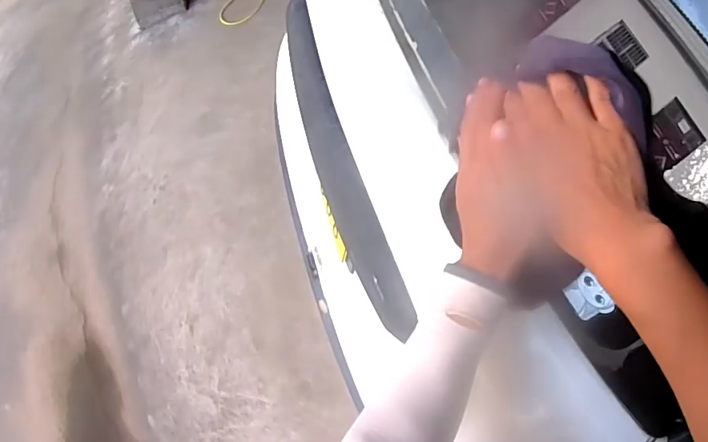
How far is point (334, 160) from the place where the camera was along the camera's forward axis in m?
0.596

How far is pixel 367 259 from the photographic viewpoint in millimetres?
552

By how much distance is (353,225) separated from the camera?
0.569 m

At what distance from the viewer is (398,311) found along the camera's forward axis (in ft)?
1.676

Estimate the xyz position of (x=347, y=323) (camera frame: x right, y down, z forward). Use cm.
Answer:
(-1.5, 19.3, 92.4)

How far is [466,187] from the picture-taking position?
383mm

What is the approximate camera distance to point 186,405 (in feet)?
4.745

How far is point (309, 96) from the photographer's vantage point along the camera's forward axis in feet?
2.095

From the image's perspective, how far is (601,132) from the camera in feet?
0.964

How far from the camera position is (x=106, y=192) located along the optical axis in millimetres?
1818

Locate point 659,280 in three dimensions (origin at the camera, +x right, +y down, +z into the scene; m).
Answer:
(0.182, 0.033, 0.252)

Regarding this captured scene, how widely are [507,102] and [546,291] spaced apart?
0.539 ft

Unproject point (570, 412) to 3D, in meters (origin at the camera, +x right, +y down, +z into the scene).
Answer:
(0.197, 0.179, 0.399)
